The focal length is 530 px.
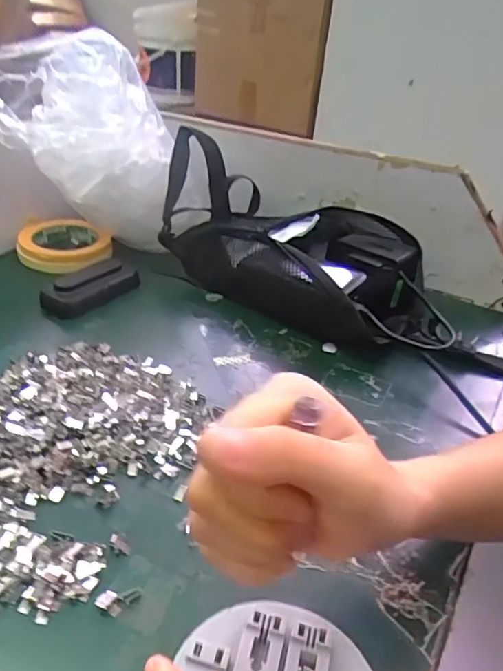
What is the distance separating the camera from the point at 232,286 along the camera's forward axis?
1.879 feet

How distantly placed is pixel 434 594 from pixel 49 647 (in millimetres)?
220

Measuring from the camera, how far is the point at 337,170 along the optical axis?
632 mm

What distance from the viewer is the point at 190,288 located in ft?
1.973

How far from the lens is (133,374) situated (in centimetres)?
44.2

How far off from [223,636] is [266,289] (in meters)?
0.356

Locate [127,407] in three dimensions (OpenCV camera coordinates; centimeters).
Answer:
(-9.4, 5.5, 39.3)

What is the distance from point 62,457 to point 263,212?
1.293ft

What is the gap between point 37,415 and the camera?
15.22 inches

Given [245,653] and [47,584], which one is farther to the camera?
[47,584]

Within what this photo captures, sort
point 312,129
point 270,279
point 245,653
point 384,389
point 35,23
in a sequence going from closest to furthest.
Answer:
point 245,653 < point 384,389 < point 270,279 < point 312,129 < point 35,23

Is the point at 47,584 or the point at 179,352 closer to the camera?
the point at 47,584

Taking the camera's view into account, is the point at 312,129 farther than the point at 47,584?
Yes

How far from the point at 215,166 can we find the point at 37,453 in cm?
39.0

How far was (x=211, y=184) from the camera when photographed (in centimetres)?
62.6

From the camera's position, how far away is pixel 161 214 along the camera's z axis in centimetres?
61.1

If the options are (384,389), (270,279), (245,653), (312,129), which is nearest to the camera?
(245,653)

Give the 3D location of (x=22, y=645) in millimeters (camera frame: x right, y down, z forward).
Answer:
(-120, 162, 258)

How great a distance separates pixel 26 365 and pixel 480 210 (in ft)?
1.557

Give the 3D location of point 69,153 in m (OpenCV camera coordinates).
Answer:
(-0.177, -0.175, 0.525)

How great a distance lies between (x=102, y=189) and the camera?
0.579 m

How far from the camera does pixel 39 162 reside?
53.0 centimetres

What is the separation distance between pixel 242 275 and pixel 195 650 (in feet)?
1.260
